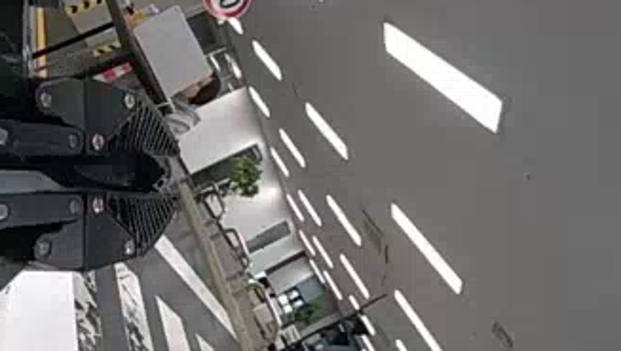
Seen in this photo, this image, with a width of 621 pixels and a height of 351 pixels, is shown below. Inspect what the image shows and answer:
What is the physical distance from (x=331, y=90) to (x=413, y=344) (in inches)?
176.68

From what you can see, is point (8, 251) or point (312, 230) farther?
point (312, 230)

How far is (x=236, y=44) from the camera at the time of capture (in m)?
7.748

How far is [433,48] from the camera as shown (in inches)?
119.33

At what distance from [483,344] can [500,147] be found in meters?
2.829

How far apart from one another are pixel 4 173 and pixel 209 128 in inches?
307.78

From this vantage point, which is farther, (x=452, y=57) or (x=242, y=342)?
(x=242, y=342)

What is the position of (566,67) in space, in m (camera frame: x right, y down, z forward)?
(1.333, -0.565, 2.130)

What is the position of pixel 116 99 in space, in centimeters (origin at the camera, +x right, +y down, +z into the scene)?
(-7.5, -3.0, 15.9)

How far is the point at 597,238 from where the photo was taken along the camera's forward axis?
2413 mm

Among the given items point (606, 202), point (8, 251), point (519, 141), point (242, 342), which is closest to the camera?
point (8, 251)

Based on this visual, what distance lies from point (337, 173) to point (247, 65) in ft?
9.744

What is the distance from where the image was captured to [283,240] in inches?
341.76

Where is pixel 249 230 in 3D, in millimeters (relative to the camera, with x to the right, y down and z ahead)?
(-1187, 1072, 8051)

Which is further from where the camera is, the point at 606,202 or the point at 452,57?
the point at 452,57

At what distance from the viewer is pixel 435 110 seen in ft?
11.231

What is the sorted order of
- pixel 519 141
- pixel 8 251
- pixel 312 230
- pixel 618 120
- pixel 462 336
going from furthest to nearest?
1. pixel 312 230
2. pixel 462 336
3. pixel 519 141
4. pixel 618 120
5. pixel 8 251

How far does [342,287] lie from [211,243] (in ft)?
8.938

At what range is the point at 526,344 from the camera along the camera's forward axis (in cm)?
375.6

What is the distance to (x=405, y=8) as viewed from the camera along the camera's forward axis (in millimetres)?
3178

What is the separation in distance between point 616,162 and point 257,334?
239.38 inches

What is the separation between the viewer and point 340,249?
25.091 feet

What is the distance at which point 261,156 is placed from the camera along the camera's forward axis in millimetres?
8182
